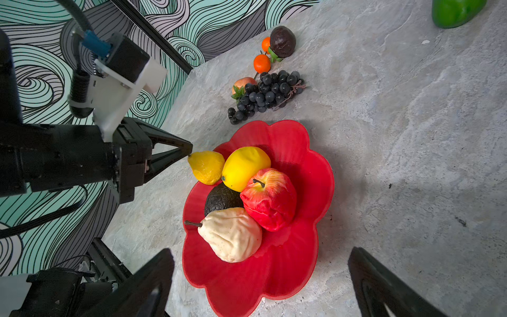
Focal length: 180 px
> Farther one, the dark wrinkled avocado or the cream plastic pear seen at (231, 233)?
dark wrinkled avocado
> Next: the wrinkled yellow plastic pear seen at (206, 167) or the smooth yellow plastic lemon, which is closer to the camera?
smooth yellow plastic lemon
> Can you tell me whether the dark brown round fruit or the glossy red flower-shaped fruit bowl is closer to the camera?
glossy red flower-shaped fruit bowl
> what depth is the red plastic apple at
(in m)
0.204
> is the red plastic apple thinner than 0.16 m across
yes
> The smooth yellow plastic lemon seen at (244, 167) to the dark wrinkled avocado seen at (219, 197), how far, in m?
0.068
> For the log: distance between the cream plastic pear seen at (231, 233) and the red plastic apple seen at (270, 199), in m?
0.062
